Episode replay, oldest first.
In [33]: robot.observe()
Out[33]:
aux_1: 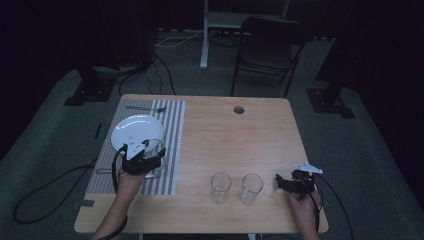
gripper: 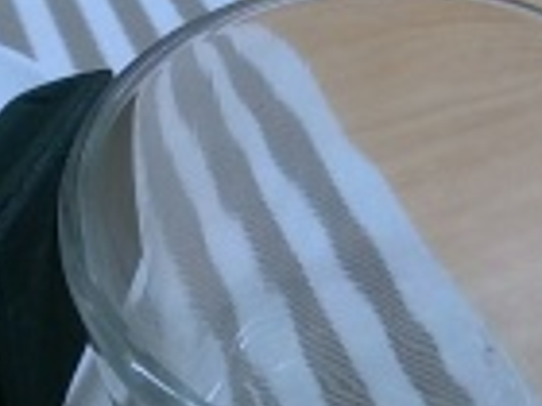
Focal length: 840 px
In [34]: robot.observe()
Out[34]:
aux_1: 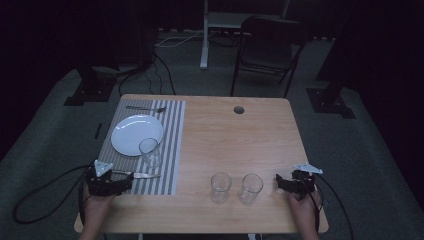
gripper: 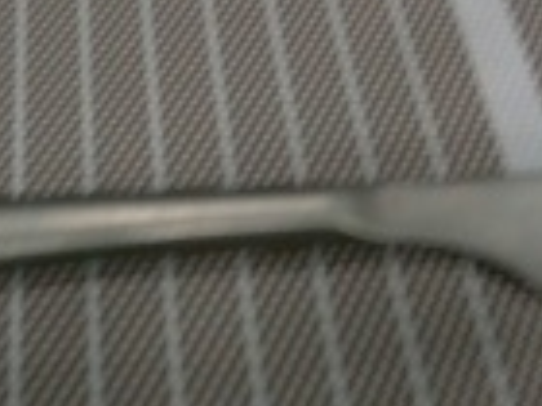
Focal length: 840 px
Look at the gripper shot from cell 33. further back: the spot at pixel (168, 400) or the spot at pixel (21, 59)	spot at pixel (21, 59)
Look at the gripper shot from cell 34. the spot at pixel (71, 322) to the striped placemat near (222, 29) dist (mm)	64
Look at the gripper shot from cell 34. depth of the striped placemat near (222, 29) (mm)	168
